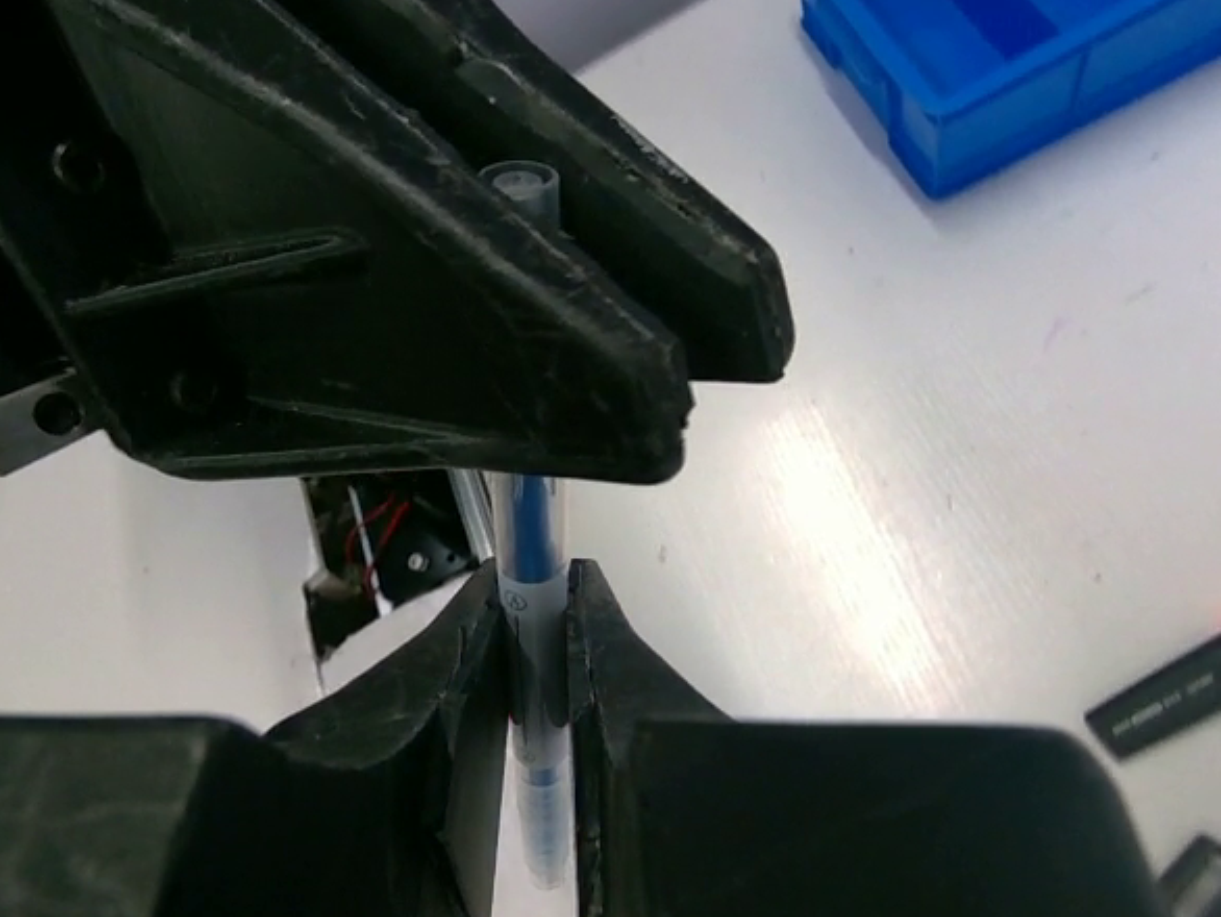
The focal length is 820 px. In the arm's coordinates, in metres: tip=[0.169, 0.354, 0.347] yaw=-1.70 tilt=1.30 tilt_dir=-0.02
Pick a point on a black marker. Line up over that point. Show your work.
Black marker: pixel (1159, 697)
Spot straight below the gripper: (540, 576)
Gap right in the picture ≈ 0.172 m
Gap up in the picture ≈ 0.013 m, after correcting for the viewing angle (in raw pixels, the point is below the landing spot)
Picture right, in the arm's axes = (cos(yaw), sin(yaw)) = (cos(-1.70), sin(-1.70)) = (-0.129, -0.992)
Picture up, in the arm's axes = (-sin(yaw), cos(yaw)) = (0.992, -0.129)
Move = gap right × picture right + gap up × picture up = 0.172 × (-0.129, -0.992) + 0.013 × (0.992, -0.129) = (-0.009, -0.172) m
New position = tip + move = (0.169, 0.354) + (-0.009, -0.172) = (0.160, 0.182) m
Length of the move = √((-0.009)² + (-0.172)²) = 0.172 m
Lined up to begin with (within 0.02 m)? 0.172 ≥ 0.02, so no
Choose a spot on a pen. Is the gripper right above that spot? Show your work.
Pen: pixel (536, 542)
Spot straight below the gripper: (540, 576)
Gap right in the picture ≈ 0.015 m
Gap up in the picture ≈ -0.006 m, after correcting for the viewing angle (in raw pixels, the point is above the landing spot)
Picture right, in the arm's axes = (cos(yaw), sin(yaw)) = (cos(-1.70), sin(-1.70)) = (-0.129, -0.992)
Picture up, in the arm's axes = (-sin(yaw), cos(yaw)) = (0.992, -0.129)
Move = gap right × picture right + gap up × picture up = 0.015 × (-0.129, -0.992) + (-0.006) × (0.992, -0.129) = (-0.008, -0.014) m
New position = tip + move = (0.169, 0.354) + (-0.008, -0.014) = (0.161, 0.340) m
Length of the move = √((-0.008)² + (-0.014)²) = 0.016 m
Lined up (within 0.02 m)? 0.016 < 0.02, so yes
